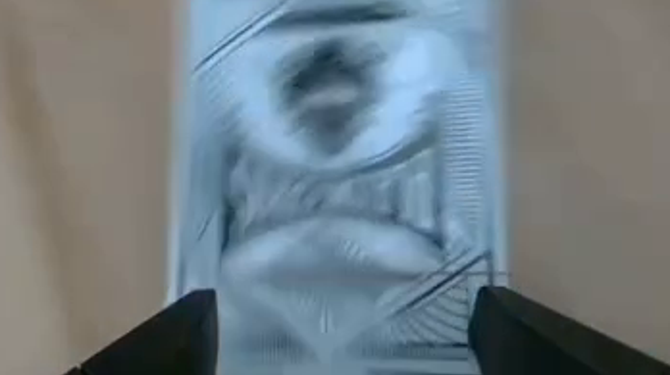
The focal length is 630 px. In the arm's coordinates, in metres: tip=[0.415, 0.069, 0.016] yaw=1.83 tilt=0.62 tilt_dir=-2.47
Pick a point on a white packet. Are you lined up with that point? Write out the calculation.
White packet: at (335, 160)
Spot straight below the gripper: (351, 312)
Offset right in the image ~ -0.002 m
Offset up in the image ~ 0.028 m
Image right, in the arm's axes = (cos(yaw), sin(yaw)) = (cos(1.83), sin(1.83)) = (-0.256, 0.967)
Image up, in the arm's axes = (-sin(yaw), cos(yaw)) = (-0.967, -0.256)
Move = offset right * image right + offset up * image up = -0.002 * (-0.256, 0.967) + 0.028 * (-0.967, -0.256) = (-0.027, -0.009) m
New position = tip + move = (0.415, 0.069) + (-0.027, -0.009) = (0.388, 0.060) m
Distance to move = sqrt((-0.027)**2 + (-0.009)**2) = 0.028 m
Lined up (within 0.02 m)? 0.028 >= 0.02, so no
